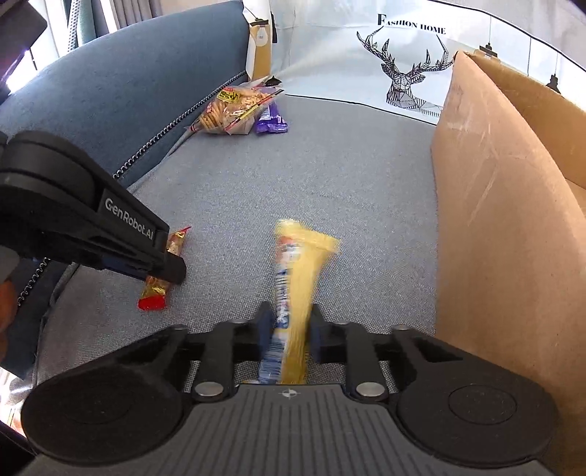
The spot at (333,314) or the spot at (145,85): which one is farther away from the camera?
=> spot at (145,85)
So how far is the spot at (333,314) from the spot at (97,57) (metres)? Digits only.
=> 0.300
Camera distance of the spot at (194,169) (metres)? Digits only.
=> 0.266
Guess how far the spot at (338,353) is from the lens. In metres, please. Digits only.
=> 0.088
What's the depth to the spot at (385,296) (metres)? Digits only.
=> 0.175
How far away from the viewer does the spot at (437,197) sit (metres)? Digits only.
=> 0.229
